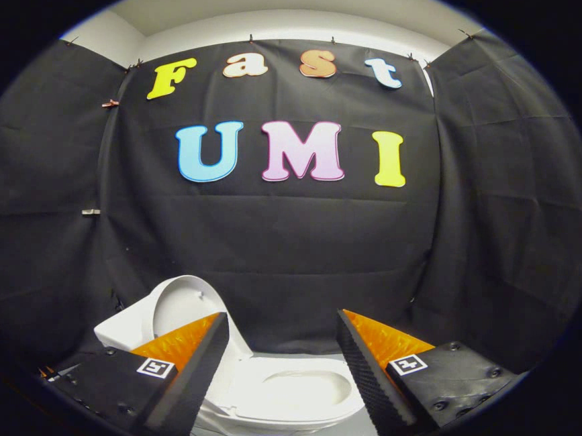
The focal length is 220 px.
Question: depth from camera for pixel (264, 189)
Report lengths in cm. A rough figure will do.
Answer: 90 cm

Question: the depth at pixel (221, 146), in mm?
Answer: 883 mm

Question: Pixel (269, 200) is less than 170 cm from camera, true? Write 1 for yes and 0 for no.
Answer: 1

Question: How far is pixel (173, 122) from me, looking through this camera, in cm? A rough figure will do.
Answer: 86 cm

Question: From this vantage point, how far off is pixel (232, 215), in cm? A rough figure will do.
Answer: 91 cm

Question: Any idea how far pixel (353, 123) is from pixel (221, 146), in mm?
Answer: 617 mm

